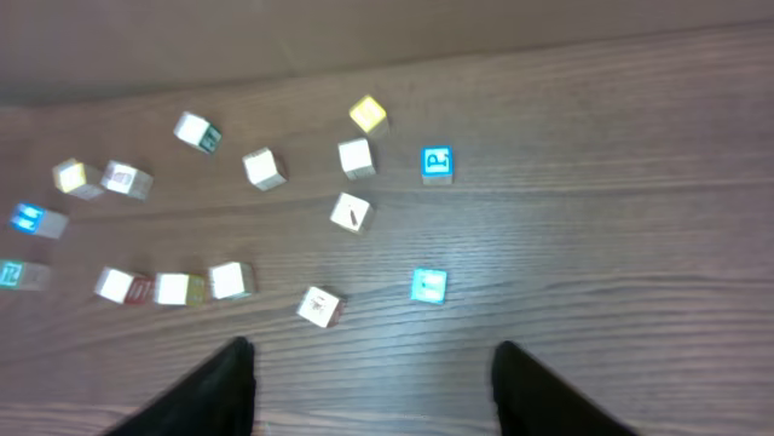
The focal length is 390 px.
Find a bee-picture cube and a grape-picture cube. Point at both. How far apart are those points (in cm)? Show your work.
Bee-picture cube: at (197, 132), depth ≈ 44.4 cm
Grape-picture cube: at (321, 308), depth ≈ 37.2 cm
Offset in the image plane ≈ 23.7 cm
Depth offset = 44.4 − 37.2 = 7.2 cm
Distance = √(offset in the image plane² + depth offset²) = √(23.7² + 7.2²) = 24.8 cm
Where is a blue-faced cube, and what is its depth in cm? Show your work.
Location: (437, 155)
Edges: (437, 147), (437, 184)
Apparent size = 184 − 147 = 37 px
Actual size ≈ 3.7 cm
Depth = focal length × actual size ÷ apparent size = 390 × 3.7 ÷ 37 = 39.0 cm
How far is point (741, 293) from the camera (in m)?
0.343
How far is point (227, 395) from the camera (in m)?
0.075
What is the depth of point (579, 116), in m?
0.406
